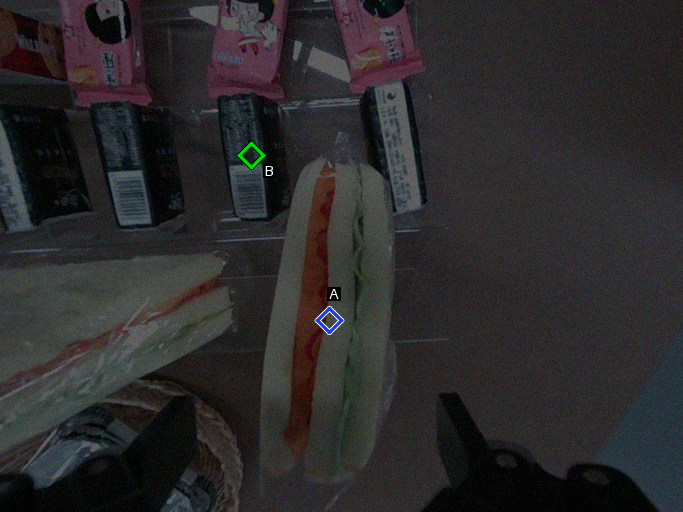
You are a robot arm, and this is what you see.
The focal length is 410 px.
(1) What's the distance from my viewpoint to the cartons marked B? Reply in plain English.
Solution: 23.7 cm, roughly.
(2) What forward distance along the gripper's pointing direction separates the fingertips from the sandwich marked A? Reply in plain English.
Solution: 3.0 cm or so.
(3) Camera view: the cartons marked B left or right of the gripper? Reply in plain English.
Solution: Left for the cartons marked B.
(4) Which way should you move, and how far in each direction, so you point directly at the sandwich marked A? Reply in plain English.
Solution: Shift it 0.2 cm to the right and 2.1 cm up.
